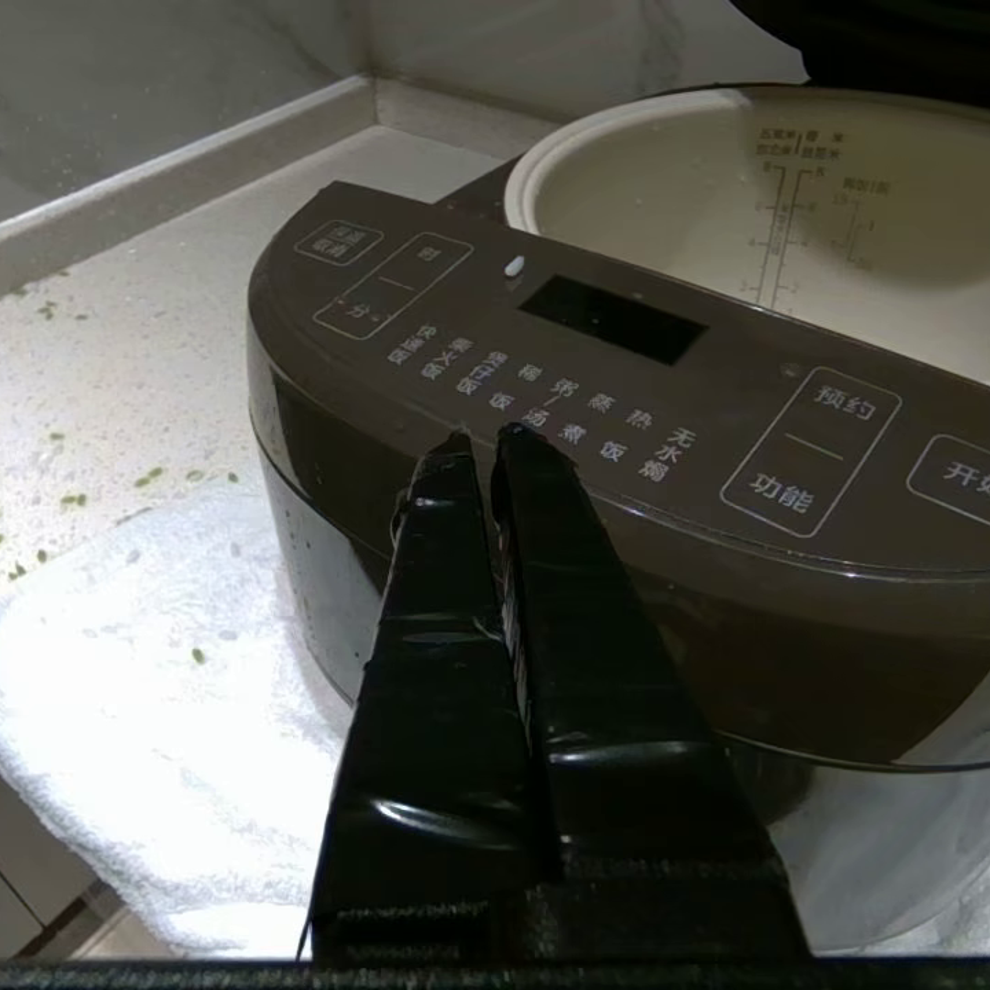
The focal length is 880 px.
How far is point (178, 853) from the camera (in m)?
0.314
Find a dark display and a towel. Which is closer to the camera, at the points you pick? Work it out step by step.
Dark display: at (611, 318), depth: about 20.5 cm
Towel: at (128, 682), depth: about 36.6 cm
Compare the depths: 20.5 < 36.6
Closer: dark display
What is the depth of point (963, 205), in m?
0.372
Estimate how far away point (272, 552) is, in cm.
41.7
